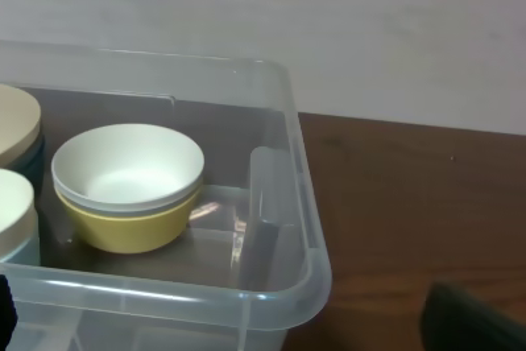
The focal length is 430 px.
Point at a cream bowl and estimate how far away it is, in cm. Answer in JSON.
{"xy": [128, 166], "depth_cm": 37.9}
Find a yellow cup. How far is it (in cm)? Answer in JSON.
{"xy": [131, 235], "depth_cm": 31.6}
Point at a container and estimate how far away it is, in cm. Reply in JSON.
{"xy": [166, 321], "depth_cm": 14.9}
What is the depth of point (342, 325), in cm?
29.3
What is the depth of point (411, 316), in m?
0.301
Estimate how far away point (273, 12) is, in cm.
53.3
